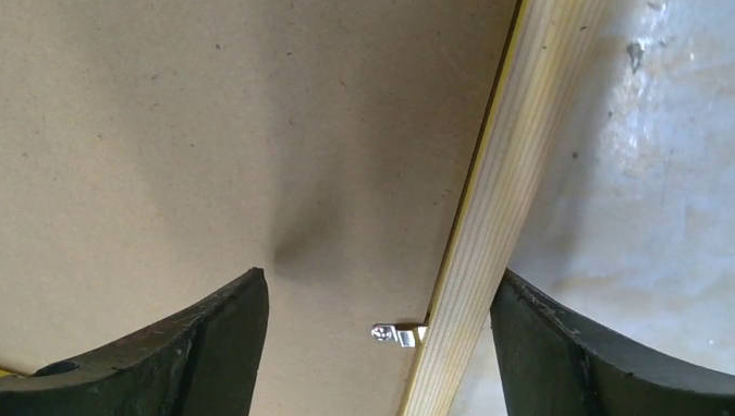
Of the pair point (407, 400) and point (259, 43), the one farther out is point (407, 400).
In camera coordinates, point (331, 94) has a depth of 13 cm.
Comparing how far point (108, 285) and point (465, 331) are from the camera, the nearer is point (465, 331).
